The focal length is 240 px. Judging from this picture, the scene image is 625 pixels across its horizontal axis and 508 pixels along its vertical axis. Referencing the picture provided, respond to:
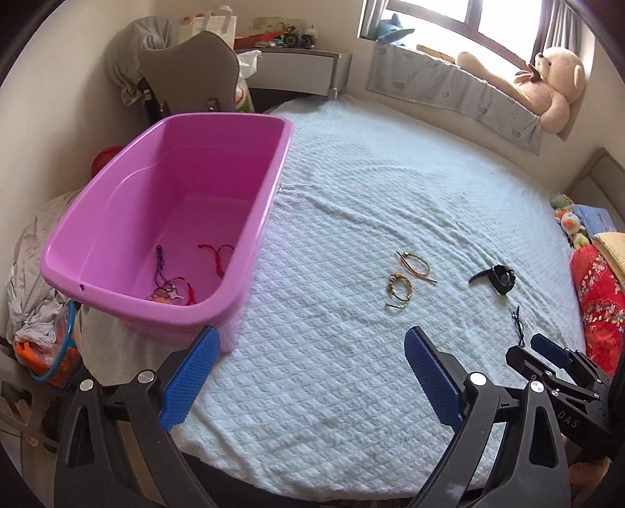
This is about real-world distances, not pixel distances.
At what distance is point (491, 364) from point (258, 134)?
1.930 ft

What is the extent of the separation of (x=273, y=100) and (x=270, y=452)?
4.031 feet

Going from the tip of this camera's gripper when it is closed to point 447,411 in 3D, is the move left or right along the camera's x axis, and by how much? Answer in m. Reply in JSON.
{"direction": "right", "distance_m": 0.048}

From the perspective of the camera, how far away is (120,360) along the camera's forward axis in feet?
0.808

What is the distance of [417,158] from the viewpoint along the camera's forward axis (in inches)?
28.31

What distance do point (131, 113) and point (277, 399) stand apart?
138.3 cm

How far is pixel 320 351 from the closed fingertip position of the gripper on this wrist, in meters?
0.207

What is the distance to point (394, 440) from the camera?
0.243 metres

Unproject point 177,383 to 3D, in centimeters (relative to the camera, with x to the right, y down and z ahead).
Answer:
(-4.9, 4.4, 6.8)

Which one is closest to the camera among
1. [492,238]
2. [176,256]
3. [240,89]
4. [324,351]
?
[324,351]

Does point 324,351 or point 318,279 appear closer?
point 324,351

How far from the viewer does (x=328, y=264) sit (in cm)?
40.8

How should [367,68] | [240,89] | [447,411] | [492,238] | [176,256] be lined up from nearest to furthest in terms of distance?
[447,411] → [176,256] → [492,238] → [240,89] → [367,68]

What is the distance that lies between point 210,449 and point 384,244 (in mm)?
451

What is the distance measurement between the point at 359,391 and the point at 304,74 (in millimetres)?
1069

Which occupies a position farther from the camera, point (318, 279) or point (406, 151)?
point (406, 151)

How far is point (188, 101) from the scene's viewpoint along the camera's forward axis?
662 mm

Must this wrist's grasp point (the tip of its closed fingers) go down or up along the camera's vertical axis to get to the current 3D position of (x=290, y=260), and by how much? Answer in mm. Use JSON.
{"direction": "up", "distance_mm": 37}

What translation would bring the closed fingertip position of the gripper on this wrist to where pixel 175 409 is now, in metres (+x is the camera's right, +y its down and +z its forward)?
(-0.049, 0.018, -0.067)

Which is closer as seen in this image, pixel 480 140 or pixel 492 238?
pixel 492 238

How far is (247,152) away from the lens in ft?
1.279

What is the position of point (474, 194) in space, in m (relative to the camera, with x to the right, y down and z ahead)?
(0.543, -0.226, 0.651)

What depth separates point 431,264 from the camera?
0.436 metres

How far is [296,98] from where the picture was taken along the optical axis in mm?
921

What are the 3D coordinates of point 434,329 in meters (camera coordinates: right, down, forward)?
(0.203, 0.114, 0.353)

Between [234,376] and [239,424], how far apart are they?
68 millimetres

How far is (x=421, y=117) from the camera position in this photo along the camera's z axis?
1086mm
